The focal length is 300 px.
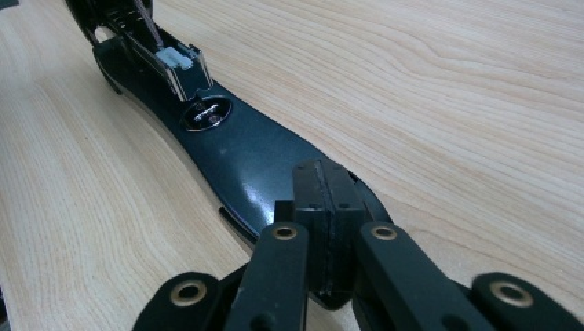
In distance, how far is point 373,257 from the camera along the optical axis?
0.061 metres

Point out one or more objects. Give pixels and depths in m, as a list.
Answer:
- metal anvil plate (208, 113): 0.154 m
- raised staple rail (170, 65): 0.139 m

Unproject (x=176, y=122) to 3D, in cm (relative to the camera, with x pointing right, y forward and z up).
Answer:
(-5.9, 15.3, 2.2)

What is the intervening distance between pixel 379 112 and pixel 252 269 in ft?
0.426

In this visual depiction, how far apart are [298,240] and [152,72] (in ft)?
0.490

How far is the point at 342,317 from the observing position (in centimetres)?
8.7

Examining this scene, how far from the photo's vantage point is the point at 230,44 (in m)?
0.229

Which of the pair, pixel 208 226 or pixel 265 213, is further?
pixel 208 226

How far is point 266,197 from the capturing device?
0.104m

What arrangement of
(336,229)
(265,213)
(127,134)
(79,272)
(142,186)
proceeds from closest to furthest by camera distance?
(336,229)
(265,213)
(79,272)
(142,186)
(127,134)

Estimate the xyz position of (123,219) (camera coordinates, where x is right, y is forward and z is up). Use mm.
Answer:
(-78, 139, -25)

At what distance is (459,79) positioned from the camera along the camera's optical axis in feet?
0.569

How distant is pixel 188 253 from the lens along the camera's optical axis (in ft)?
0.408

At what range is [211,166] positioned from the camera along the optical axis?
13.7 cm

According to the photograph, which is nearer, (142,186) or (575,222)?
(575,222)

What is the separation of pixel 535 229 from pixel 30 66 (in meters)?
0.349

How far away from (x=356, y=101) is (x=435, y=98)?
4.4 centimetres

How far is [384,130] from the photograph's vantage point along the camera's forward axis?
155 millimetres
